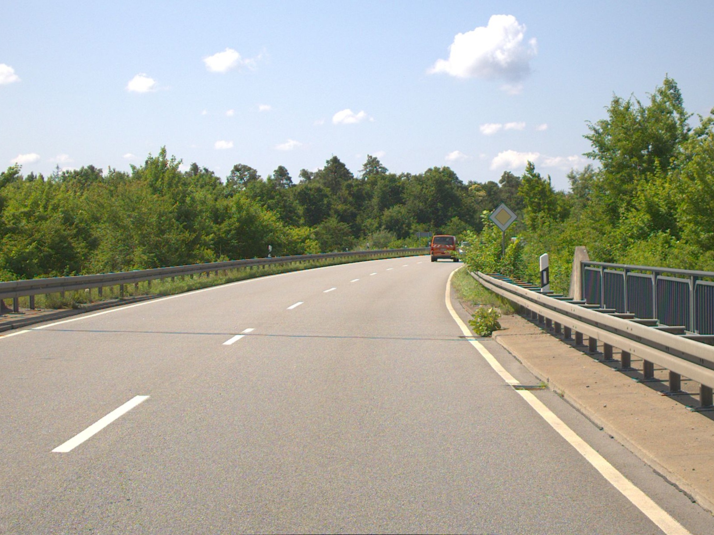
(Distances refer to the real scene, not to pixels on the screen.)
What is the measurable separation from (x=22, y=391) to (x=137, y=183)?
53.4 metres

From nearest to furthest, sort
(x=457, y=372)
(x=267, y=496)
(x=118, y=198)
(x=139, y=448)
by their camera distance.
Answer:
(x=267, y=496) → (x=139, y=448) → (x=457, y=372) → (x=118, y=198)

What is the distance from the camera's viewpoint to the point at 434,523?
8.51 m

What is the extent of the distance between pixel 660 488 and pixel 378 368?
30.8ft

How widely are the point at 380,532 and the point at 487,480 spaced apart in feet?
6.22

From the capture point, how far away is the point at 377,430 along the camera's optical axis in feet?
41.4

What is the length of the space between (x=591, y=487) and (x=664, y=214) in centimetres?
3257

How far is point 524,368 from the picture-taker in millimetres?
18996

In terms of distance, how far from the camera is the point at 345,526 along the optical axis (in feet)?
27.2

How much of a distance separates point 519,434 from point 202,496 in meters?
3.94

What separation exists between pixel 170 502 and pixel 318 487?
1.01 metres

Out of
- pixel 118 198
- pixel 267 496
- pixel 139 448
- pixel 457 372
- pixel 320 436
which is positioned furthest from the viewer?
pixel 118 198

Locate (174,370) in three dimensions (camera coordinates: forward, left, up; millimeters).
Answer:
(18264, 2177, -1222)

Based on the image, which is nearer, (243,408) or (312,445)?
(312,445)

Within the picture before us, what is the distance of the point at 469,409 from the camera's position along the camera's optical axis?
14147 millimetres

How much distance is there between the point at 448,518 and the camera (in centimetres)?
853

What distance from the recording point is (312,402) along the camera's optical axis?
14.7m

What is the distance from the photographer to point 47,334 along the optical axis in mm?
24961

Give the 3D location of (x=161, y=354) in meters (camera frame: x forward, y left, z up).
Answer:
(20.71, 2.64, -1.17)

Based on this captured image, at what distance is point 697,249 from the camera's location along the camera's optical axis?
37610 millimetres

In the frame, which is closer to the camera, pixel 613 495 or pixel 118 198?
pixel 613 495

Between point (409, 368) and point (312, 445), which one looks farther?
point (409, 368)

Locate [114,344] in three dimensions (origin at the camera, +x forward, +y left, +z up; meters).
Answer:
(22.79, 3.62, -1.14)
